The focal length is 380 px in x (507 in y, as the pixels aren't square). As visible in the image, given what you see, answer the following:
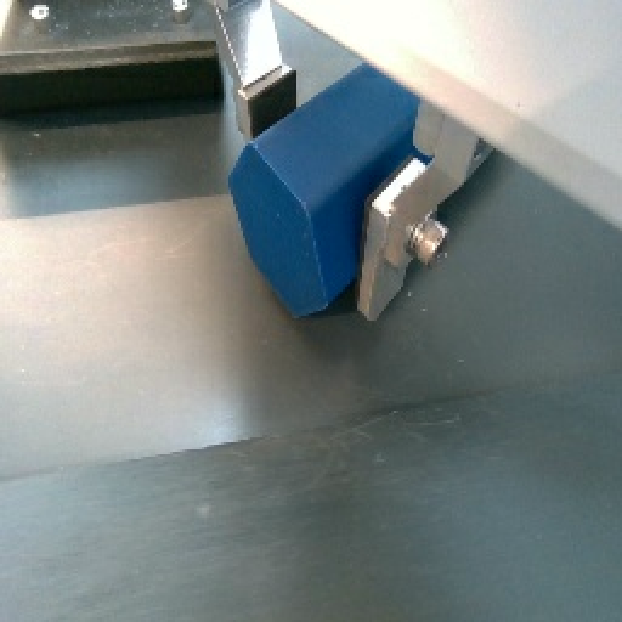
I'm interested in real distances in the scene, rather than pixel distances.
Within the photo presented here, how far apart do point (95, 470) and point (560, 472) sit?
130mm

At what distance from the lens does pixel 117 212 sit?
0.556 ft

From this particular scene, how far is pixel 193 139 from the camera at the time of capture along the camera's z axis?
18.9 centimetres

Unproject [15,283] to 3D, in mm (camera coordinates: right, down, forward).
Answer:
(-118, -9, 154)

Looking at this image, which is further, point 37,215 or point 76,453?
point 37,215

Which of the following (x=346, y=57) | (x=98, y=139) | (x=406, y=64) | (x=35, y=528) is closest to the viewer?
(x=406, y=64)

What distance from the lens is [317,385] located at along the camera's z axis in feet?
0.46

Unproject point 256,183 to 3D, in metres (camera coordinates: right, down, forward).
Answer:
(-0.015, -0.030, 0.119)

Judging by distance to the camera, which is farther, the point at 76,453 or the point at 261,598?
the point at 76,453

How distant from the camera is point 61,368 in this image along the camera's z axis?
0.14m

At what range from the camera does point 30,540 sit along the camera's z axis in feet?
0.31

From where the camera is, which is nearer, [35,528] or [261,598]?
[261,598]

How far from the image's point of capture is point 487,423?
116mm

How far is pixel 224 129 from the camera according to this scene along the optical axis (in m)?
0.19

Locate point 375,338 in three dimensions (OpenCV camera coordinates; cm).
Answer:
(2.8, 0.8, 14.9)

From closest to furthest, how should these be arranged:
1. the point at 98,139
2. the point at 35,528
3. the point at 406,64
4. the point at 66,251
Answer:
the point at 406,64
the point at 35,528
the point at 66,251
the point at 98,139

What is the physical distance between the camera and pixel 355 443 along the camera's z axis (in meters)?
0.11

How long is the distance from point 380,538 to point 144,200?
14.7 cm

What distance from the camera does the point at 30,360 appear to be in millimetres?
141

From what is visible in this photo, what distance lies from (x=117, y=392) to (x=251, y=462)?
6.0 centimetres

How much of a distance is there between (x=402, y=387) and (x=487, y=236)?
72 millimetres

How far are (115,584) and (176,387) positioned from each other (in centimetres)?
6.3

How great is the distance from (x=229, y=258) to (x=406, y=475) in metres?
0.10
